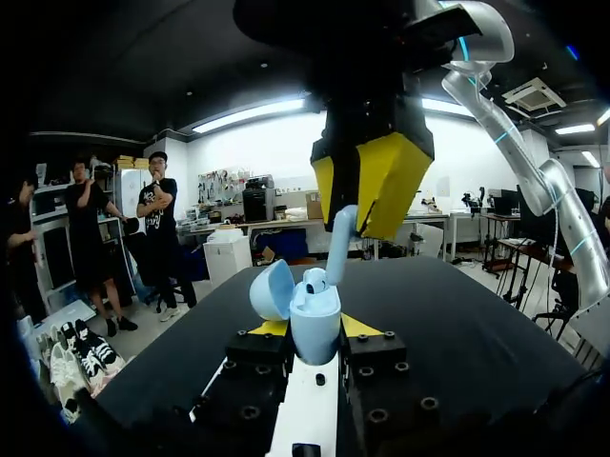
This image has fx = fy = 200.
farther from camera: the spot at [291, 175] or the spot at [221, 377]?

The spot at [291, 175]

Please verify whether the lens is less than 0.1 m from the spot at [376, 161]. Write 1 for yes and 0 for no.

1

Which of these two is further from the camera: the spot at [274, 90], the spot at [284, 313]?

The spot at [274, 90]

what depth is the spot at [274, 179] at

3.01 m

Let me know the depth of the spot at [286, 193].

2.93 m

Checking: how far is the spot at [376, 161] from the spot at [286, 193]?

2.99 m

